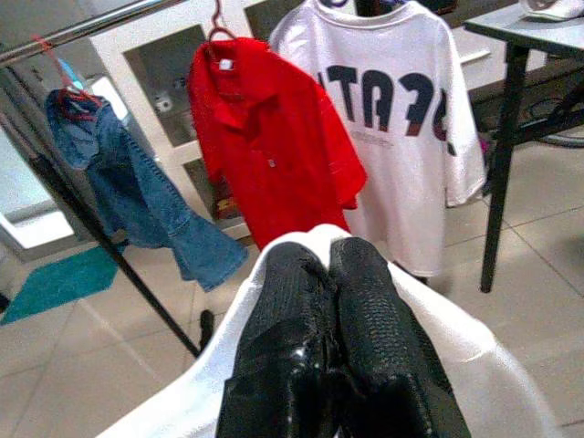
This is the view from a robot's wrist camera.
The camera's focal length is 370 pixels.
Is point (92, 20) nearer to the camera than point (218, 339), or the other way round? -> point (218, 339)
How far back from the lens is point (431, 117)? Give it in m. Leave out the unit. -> 0.586
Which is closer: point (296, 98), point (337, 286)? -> point (337, 286)
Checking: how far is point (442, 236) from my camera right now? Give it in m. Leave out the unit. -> 0.736
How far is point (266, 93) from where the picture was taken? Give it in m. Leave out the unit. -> 0.563
